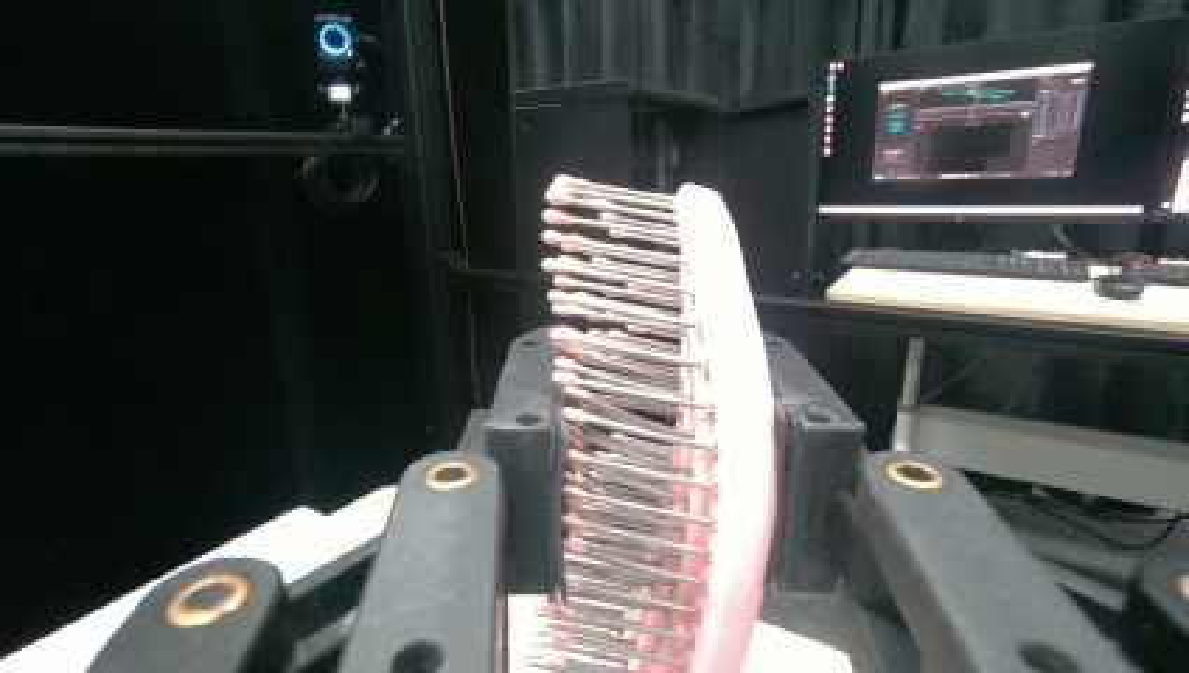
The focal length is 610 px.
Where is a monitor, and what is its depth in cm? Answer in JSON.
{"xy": [1002, 130], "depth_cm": 122.0}
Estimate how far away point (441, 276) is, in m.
1.383
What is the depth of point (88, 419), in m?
0.974
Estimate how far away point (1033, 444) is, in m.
1.371
